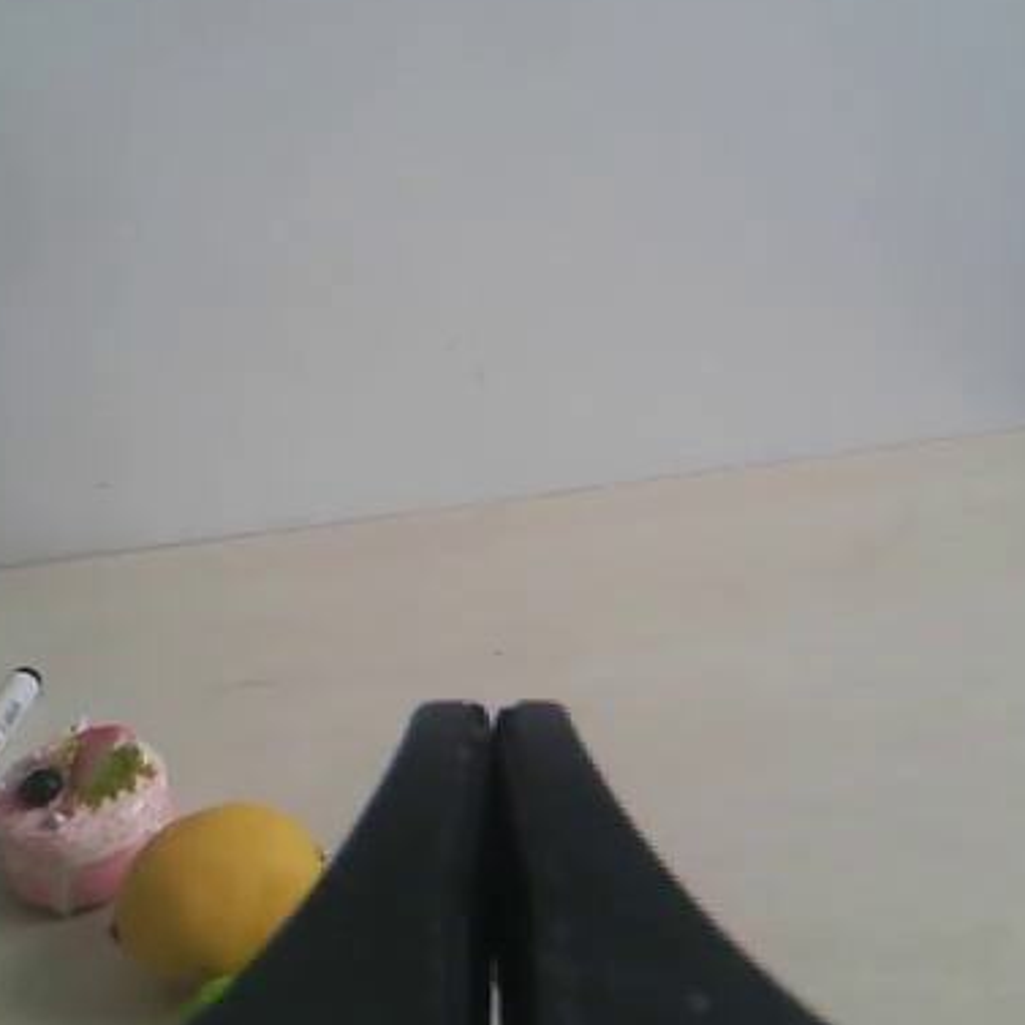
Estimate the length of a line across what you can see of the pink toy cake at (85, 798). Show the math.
Actual size ≈ 7.3 cm
Opposite edges: (16, 898), (134, 731)
Size in the image = √((134 - 16)² + (898 - 731)²) = 204 px
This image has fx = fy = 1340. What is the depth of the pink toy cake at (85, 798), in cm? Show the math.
Depth = focal length × actual size / size in the image = 1340 × 7.3 / 204 = 48.0 cm
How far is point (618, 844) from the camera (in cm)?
9.1
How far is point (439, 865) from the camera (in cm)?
8.8
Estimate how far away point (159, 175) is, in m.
0.642
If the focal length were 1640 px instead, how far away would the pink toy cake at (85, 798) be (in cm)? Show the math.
Depth = focal length × actual size / size in the image = 1640 × 7.3 / 204 = 58.7 cm
